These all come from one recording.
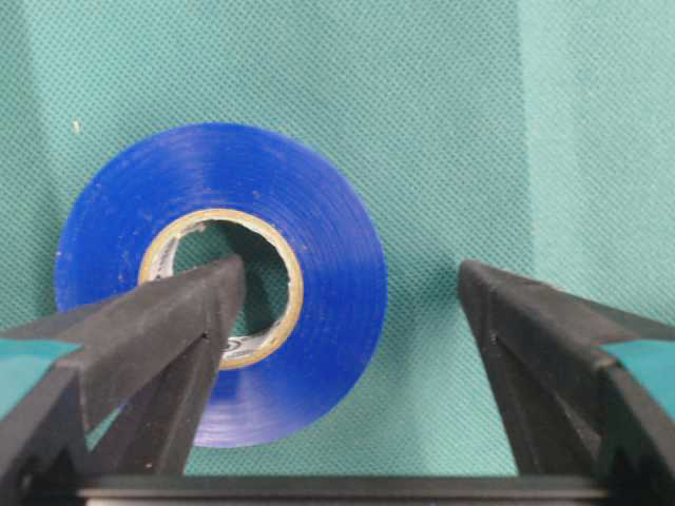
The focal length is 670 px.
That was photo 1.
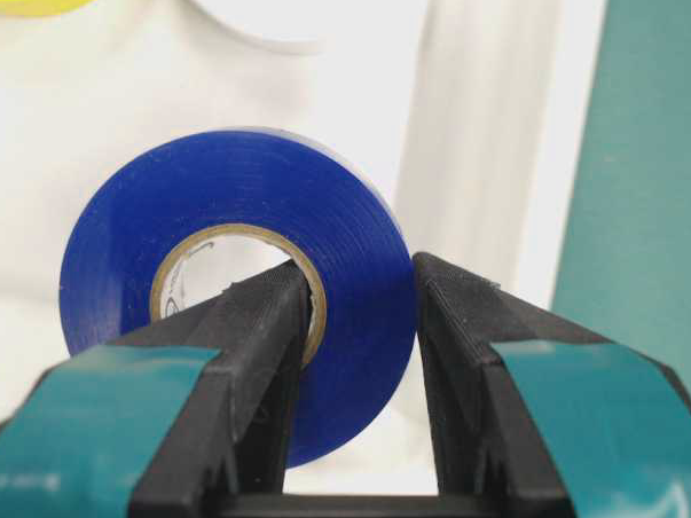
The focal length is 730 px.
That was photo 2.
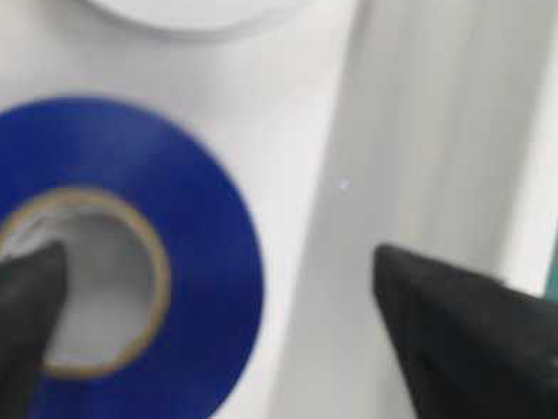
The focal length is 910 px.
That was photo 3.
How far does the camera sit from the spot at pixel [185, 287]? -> 18.0 centimeters
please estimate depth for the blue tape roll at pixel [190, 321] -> 18.0 centimeters
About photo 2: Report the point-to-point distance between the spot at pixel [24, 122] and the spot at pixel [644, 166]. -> 18.5 centimeters
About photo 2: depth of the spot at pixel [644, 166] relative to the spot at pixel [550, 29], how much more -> 3.7 centimeters
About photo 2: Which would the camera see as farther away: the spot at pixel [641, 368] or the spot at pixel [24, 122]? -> the spot at pixel [24, 122]
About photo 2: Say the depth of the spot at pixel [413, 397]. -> 21.9 centimeters
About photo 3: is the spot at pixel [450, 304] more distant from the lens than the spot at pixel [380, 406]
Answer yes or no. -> no
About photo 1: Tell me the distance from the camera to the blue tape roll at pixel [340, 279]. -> 15.2 centimeters
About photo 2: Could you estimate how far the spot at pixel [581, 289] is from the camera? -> 22.0 centimeters
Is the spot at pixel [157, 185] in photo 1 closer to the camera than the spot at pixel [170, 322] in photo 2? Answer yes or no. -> no
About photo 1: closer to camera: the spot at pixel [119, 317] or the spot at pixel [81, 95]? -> the spot at pixel [119, 317]
